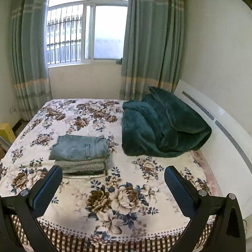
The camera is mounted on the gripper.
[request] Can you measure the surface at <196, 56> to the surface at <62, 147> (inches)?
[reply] Measured point to point, the surface at <196, 56> and the surface at <62, 147> are 72.7 inches apart.
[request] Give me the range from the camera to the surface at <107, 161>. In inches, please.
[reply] The z-distance from the camera to the surface at <107, 161> is 35.1 inches.
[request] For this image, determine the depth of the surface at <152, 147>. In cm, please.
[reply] From where the picture was taken, the surface at <152, 147> is about 96.0 centimeters away.
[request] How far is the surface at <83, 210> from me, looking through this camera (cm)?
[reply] Relative to the camera, the surface at <83, 210> sits at a depth of 54.8 centimeters.
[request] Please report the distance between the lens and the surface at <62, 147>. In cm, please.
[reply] The camera sees the surface at <62, 147> at a depth of 64.6 centimeters.
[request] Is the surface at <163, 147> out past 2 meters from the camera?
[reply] no
